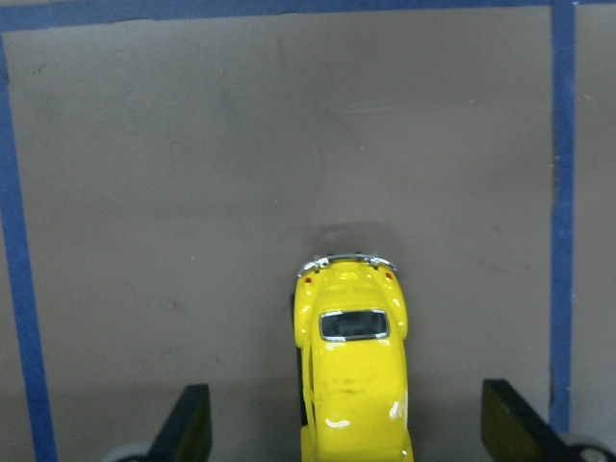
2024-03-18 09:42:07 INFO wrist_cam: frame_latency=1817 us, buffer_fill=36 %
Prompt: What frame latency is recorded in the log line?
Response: 1817 us

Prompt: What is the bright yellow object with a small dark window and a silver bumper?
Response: A toy car

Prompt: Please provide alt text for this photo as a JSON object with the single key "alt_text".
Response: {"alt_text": "A yellow toy car on a grey surface marked with blue lines, with dark gripper fingertips at the lower edge."}

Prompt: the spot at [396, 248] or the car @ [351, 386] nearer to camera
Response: The car @ [351, 386].

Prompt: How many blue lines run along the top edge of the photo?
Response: One

